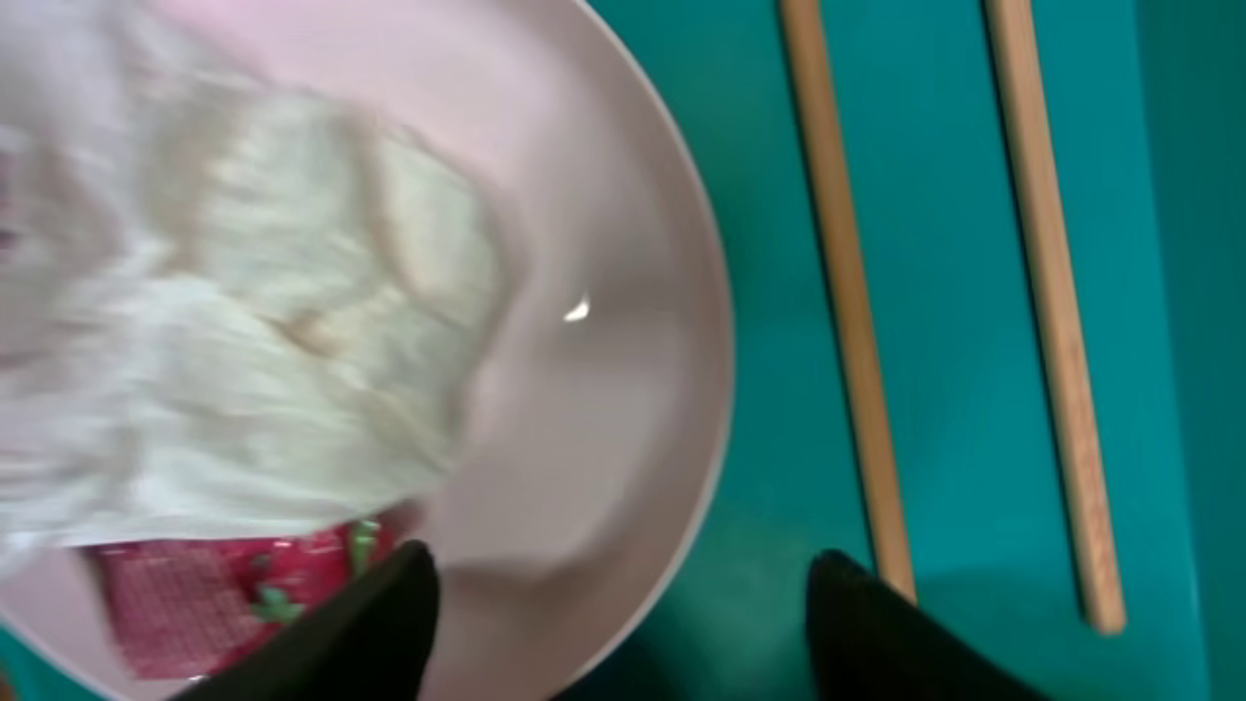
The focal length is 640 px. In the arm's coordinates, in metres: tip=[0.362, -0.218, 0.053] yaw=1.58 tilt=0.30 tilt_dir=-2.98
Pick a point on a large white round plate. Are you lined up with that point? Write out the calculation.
Large white round plate: at (565, 516)
Where the gripper would land: (630, 471)
Offset right in the image ≈ -0.015 m
Offset up in the image ≈ -0.013 m
Image right, in the arm's axes = (cos(yaw), sin(yaw)) = (cos(1.58), sin(1.58)) = (-0.009, 1.000)
Image up, in the arm's axes = (-sin(yaw), cos(yaw)) = (-1.000, -0.009)
Move = offset right × image right + offset up × image up = -0.015 × (-0.009, 1.000) + (-0.013) × (-1.000, -0.009) = (0.013, -0.015) m
Goal = tip + move = (0.362, -0.218) + (0.013, -0.015) = (0.375, -0.233) m
Length of the move = √(0.013² + (-0.015)²) = 0.01985 m
Lined up (within 0.02 m)? 0.01985 < 0.02, so yes
